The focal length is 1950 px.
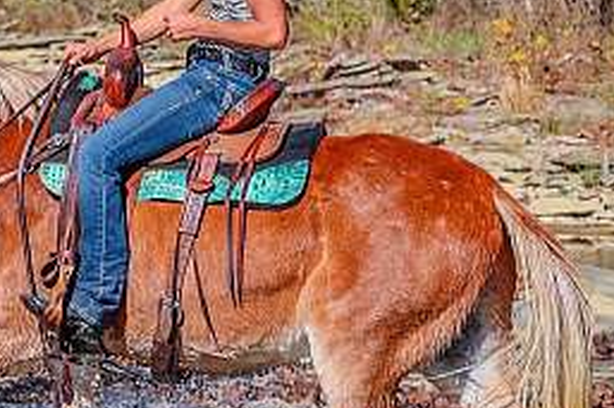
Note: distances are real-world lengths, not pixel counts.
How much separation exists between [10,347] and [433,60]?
20280 mm

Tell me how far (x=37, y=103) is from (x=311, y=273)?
4.98ft

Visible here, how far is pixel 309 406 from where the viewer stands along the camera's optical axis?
37.9 feet

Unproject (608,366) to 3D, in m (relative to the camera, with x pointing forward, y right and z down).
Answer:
(13.18, 1.99, 1.08)

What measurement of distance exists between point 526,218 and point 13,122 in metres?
2.27

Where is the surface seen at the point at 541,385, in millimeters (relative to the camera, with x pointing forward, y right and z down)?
(7688, 905, 703)

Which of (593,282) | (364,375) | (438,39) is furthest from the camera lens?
(438,39)

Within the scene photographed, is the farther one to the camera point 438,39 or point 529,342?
point 438,39

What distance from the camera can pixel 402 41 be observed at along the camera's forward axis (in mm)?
29528

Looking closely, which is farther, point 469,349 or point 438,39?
point 438,39

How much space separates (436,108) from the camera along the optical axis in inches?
979

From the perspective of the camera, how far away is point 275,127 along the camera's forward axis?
8.04 m

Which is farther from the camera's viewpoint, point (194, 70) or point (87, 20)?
point (87, 20)

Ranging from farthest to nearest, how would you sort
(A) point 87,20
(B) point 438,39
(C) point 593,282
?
(A) point 87,20, (B) point 438,39, (C) point 593,282

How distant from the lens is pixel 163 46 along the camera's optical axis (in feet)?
106

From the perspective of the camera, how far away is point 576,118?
23467 mm

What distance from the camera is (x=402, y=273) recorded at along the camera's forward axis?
7.60 m

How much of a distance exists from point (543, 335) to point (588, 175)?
14065 mm

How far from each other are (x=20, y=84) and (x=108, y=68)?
0.69m

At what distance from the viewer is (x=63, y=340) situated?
7.93 meters

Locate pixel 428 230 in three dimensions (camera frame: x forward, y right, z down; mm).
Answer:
(7651, 472, 102)

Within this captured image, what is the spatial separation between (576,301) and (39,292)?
2151 mm

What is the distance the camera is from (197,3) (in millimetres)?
8585
